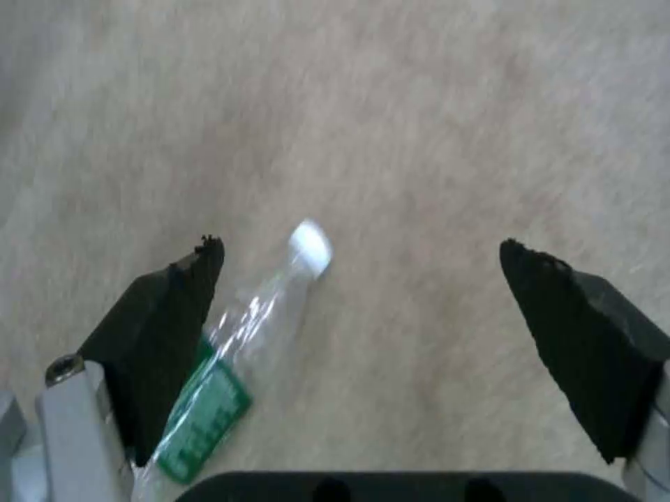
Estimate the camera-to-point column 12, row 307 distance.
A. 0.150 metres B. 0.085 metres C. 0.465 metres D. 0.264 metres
D
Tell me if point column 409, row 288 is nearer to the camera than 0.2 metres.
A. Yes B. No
B
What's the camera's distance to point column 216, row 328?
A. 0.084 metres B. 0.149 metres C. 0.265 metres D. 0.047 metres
C
